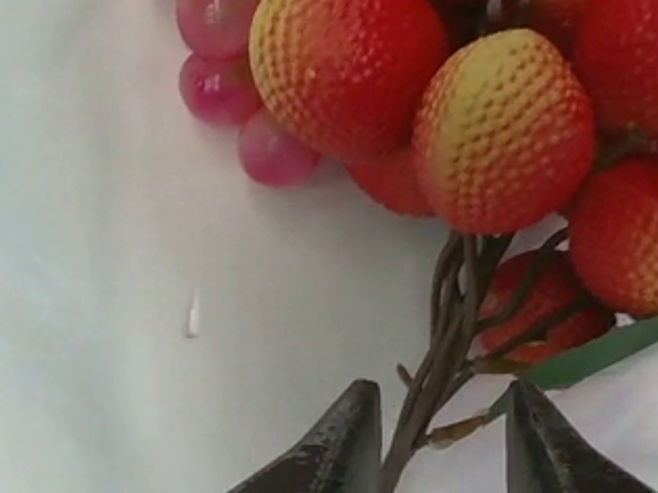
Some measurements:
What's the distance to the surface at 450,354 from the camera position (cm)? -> Around 18 cm.
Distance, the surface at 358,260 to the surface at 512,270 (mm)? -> I'd say 48 mm.
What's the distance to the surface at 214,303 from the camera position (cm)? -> 20 cm from the camera.
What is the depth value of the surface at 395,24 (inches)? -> It's roughly 6 in from the lens.
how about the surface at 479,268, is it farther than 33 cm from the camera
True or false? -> false
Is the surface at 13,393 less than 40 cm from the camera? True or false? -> true
